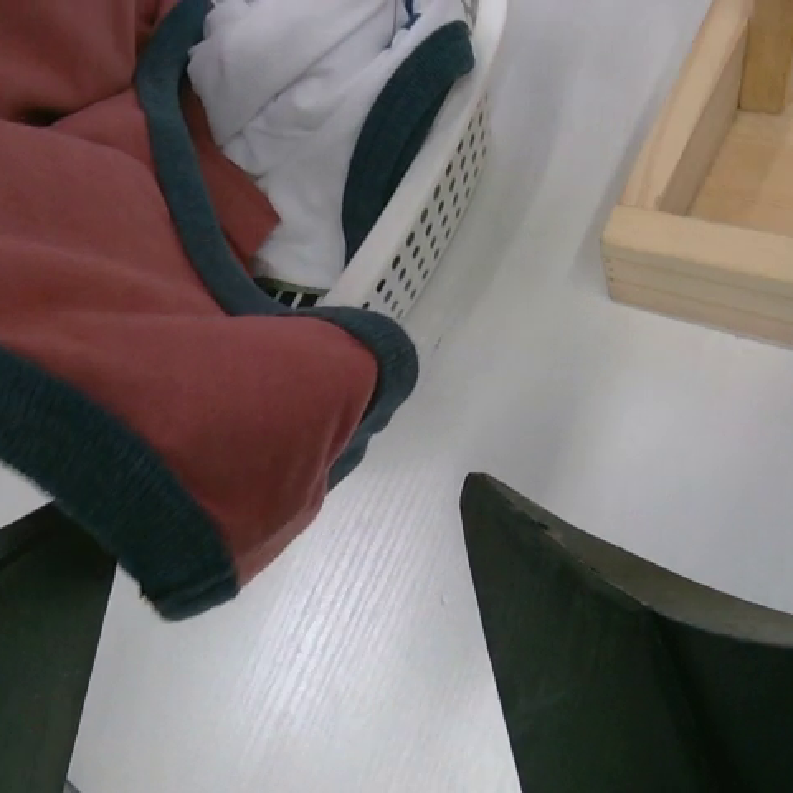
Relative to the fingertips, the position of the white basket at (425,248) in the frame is higher.
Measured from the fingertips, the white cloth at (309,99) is 15.3cm away.
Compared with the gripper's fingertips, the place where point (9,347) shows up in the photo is higher.
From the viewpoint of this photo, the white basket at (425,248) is 28.7cm away.
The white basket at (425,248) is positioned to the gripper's right.
